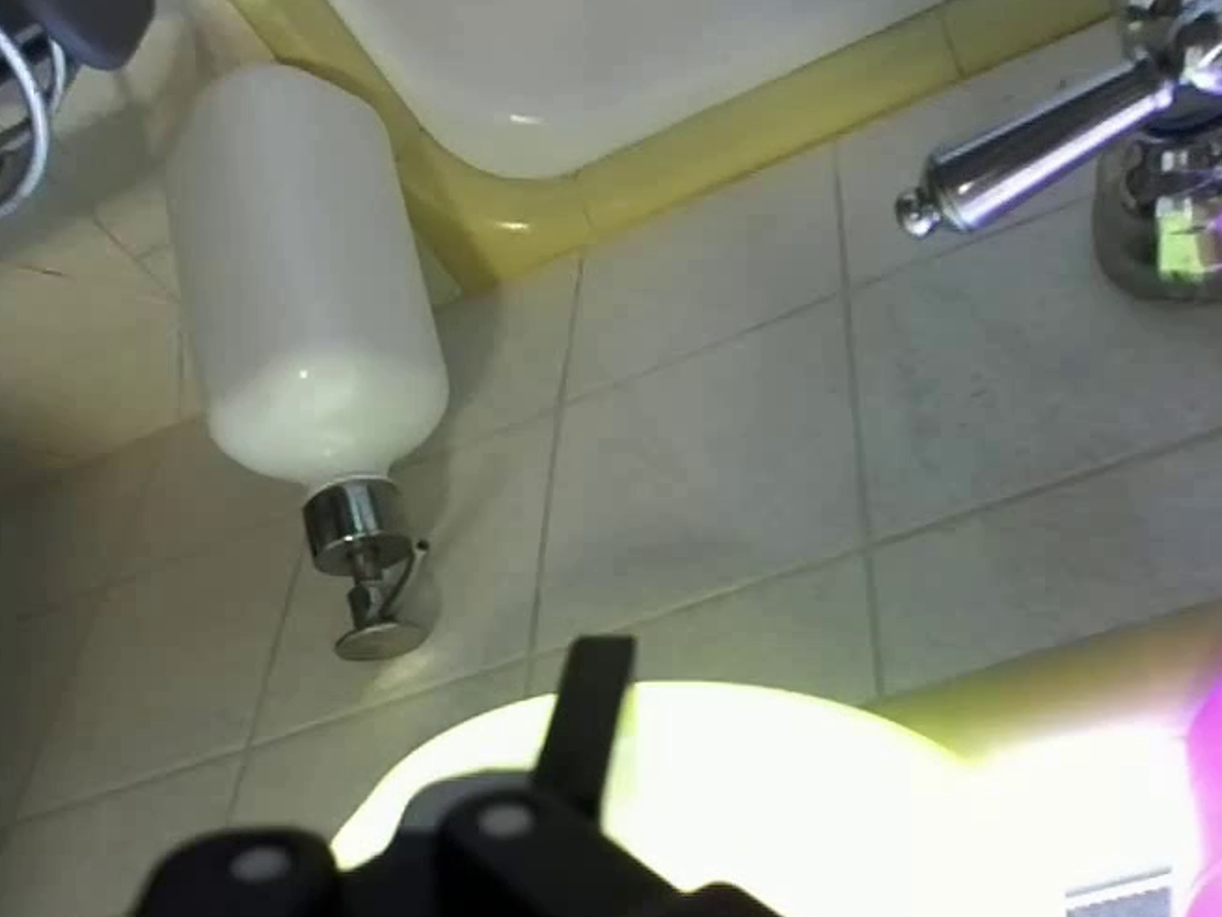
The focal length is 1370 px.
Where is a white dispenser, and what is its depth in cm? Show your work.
Pixel: (306, 261)
Edge pixels: (205, 387), (434, 337)
Span in pixels = √((434 − 205)² + (387 − 337)²) = 234 px
Real span ≈ 7.3 cm
Depth = focal length × real span ÷ span in pixels = 1370 × 7.3 ÷ 234 = 42.7 cm
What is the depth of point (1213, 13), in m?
0.275
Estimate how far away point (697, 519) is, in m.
0.407
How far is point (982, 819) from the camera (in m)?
0.318
